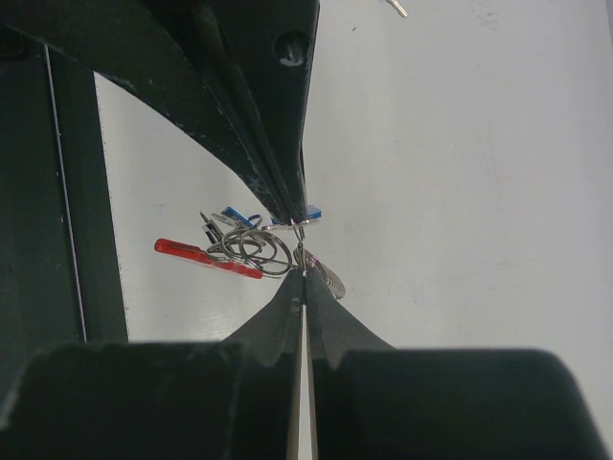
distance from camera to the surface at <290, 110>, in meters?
0.092 m.

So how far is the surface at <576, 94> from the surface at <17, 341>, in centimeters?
72.1 cm.

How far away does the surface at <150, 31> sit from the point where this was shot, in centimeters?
6.4 cm.

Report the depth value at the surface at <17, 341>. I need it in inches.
12.1 in.

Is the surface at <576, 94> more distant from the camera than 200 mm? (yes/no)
Yes.

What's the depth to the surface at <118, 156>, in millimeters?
340 mm.

